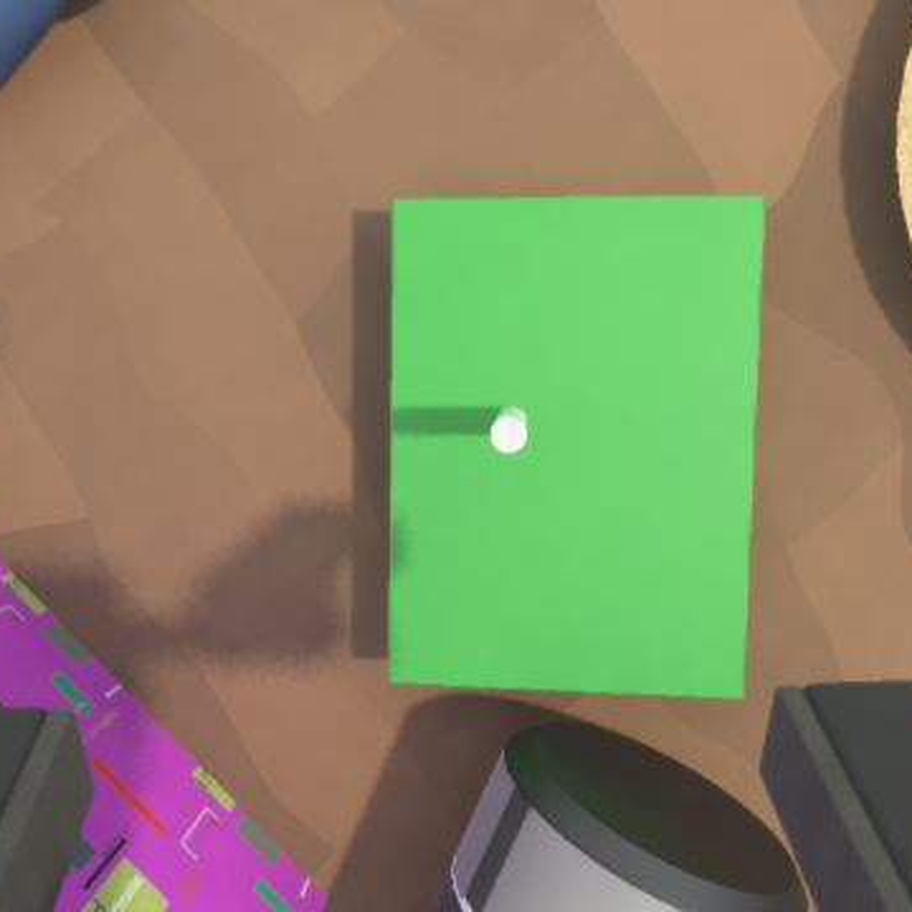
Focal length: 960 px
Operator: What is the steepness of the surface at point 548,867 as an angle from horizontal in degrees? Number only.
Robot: 39
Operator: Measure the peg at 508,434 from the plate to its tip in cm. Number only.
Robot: 4.1
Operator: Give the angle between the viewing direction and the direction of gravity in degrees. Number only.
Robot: 7
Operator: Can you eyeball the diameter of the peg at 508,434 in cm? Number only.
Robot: 0.6
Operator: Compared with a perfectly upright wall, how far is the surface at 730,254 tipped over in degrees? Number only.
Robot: 90
